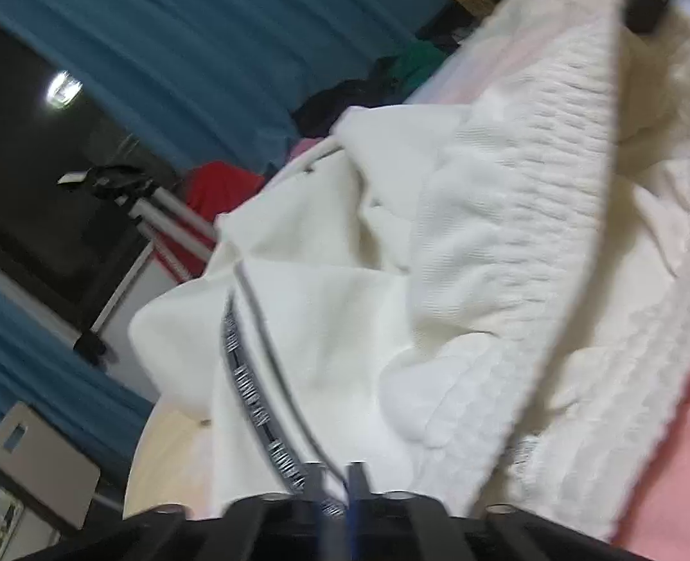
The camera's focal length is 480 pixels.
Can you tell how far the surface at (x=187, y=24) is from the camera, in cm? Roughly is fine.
Maybe 152 cm.

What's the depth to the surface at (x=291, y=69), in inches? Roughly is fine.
Depth: 66 in.

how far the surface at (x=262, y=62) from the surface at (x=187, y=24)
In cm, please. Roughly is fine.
They're about 32 cm apart.

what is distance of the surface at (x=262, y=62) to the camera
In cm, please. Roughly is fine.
Depth: 164 cm.

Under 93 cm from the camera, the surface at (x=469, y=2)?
Nope

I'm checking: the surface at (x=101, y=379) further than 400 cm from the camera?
Nope

